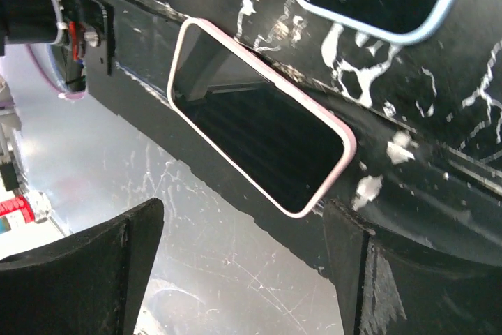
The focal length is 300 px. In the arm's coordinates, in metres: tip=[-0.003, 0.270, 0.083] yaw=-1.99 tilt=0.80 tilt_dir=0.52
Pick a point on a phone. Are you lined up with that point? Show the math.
Phone: pixel (286, 143)
Where the gripper would land if lowered straight down: (304, 167)
Offset right in the picture ~ -0.015 m
Offset up in the picture ~ 0.013 m
Picture right, in the arm's axes = (cos(yaw), sin(yaw)) = (cos(-1.99), sin(-1.99)) = (-0.407, -0.913)
Picture up, in the arm's axes = (-sin(yaw), cos(yaw)) = (0.913, -0.407)
Move = offset right * picture right + offset up * picture up = -0.015 * (-0.407, -0.913) + 0.013 * (0.913, -0.407) = (0.018, 0.008) m
New position = tip + move = (-0.003, 0.270) + (0.018, 0.008) = (0.015, 0.278) m
Length of the move = sqrt(0.018**2 + 0.008**2) = 0.01970 m
Lined up (within 0.02 m)? 0.01970 < 0.02, so yes
